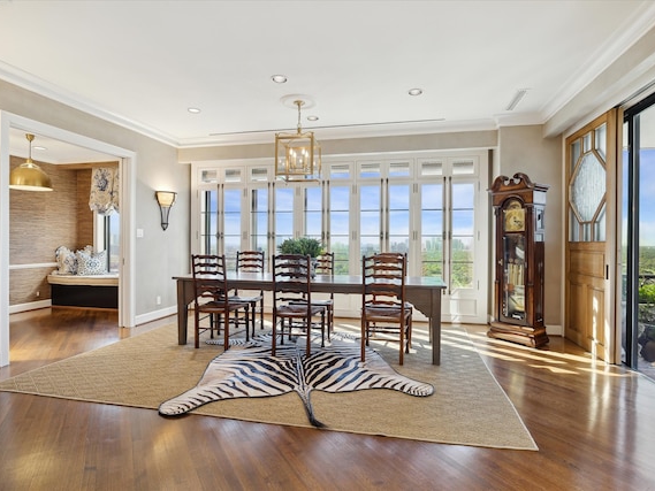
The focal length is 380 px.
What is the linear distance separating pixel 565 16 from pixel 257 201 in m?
4.71

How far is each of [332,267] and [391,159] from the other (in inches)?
78.3

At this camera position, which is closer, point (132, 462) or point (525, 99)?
point (132, 462)

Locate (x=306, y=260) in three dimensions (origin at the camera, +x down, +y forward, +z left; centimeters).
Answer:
(15, 370, 20)

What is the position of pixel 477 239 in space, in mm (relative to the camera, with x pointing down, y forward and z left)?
(-83, 5411, -2147)

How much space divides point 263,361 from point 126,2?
3047 millimetres

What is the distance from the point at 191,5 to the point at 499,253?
4094mm

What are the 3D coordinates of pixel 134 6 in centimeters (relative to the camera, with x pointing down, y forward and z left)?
(-166, 266, 134)

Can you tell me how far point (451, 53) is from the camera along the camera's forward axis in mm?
3289

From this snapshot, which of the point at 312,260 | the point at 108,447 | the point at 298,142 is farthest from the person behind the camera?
the point at 298,142

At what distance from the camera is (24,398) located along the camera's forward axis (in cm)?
287

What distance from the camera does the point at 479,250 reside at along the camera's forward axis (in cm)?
538

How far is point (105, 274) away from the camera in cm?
719

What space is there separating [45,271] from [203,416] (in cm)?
615

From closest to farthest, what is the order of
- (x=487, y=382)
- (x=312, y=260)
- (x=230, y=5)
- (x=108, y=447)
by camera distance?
1. (x=108, y=447)
2. (x=230, y=5)
3. (x=487, y=382)
4. (x=312, y=260)

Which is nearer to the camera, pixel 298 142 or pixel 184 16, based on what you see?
pixel 184 16

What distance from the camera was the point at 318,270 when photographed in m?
5.31

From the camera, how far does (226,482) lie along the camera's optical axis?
185 centimetres

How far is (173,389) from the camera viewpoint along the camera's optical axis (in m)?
3.02

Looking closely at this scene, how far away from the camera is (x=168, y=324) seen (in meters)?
5.37

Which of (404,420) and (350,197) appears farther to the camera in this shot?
(350,197)

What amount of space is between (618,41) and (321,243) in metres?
4.17

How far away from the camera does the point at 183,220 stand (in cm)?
651
